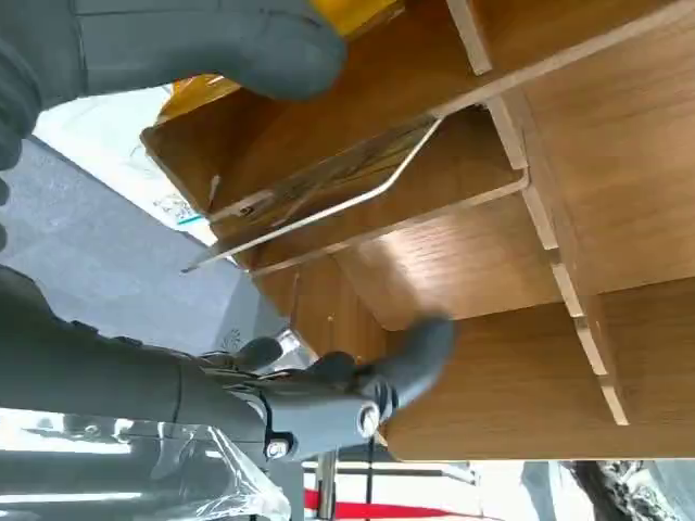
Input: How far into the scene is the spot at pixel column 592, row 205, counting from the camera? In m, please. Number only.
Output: 0.17
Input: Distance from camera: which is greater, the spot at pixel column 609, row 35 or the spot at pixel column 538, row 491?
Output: spot at pixel column 538, row 491
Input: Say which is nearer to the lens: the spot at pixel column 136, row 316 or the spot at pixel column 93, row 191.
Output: spot at pixel column 93, row 191
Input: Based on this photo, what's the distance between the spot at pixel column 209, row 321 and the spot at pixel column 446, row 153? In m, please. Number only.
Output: 2.31
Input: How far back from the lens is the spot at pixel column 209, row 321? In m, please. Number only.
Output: 2.30
